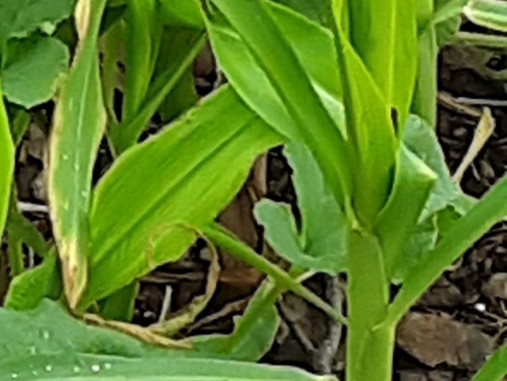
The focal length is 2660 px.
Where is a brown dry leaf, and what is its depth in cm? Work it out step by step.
Position in the image: (443, 341)
Opposite edges: (398, 330), (490, 351)
Apparent size = √((490 − 398)² + (351 − 330)²) = 94 px
True size ≈ 5.0 cm
Distance = focal length × true size ÷ apparent size = 2660 × 5.0 ÷ 94 = 141.5 cm
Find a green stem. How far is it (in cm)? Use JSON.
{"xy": [425, 0], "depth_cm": 117.1}
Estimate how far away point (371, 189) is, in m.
1.082
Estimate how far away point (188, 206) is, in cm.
116.4
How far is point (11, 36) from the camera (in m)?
1.215
